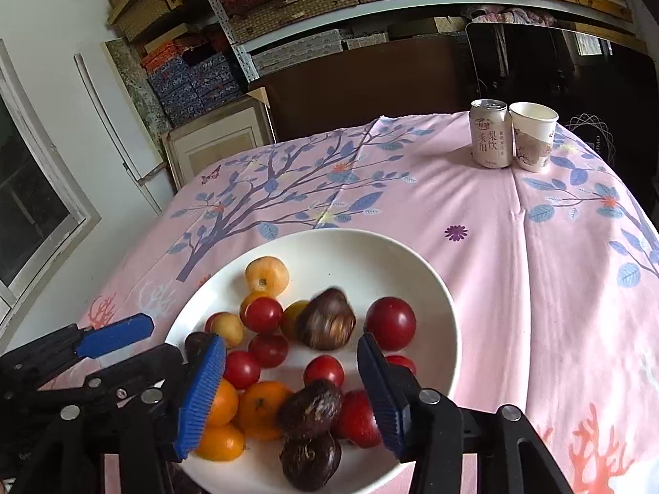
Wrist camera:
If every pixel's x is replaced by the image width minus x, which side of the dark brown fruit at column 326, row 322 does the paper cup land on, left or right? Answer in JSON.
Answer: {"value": "left"}
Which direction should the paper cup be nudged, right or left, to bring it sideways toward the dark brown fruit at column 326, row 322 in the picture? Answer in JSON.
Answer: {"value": "left"}
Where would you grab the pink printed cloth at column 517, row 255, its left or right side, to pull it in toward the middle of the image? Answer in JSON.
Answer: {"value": "left"}
